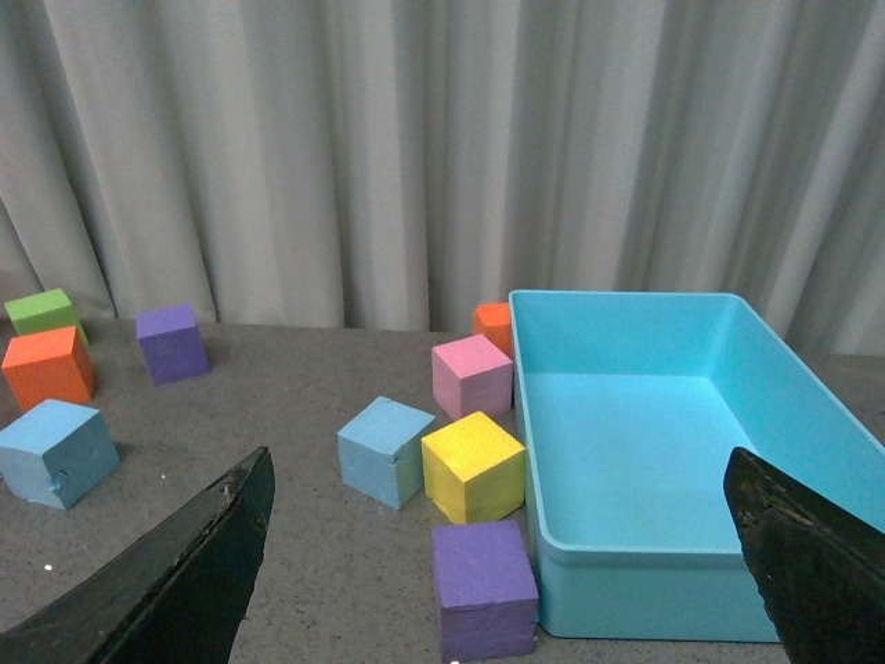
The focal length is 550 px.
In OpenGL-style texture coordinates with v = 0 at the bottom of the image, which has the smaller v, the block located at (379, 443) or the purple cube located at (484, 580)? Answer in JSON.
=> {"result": "the purple cube"}
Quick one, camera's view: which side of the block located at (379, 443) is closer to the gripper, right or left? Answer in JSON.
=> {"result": "right"}
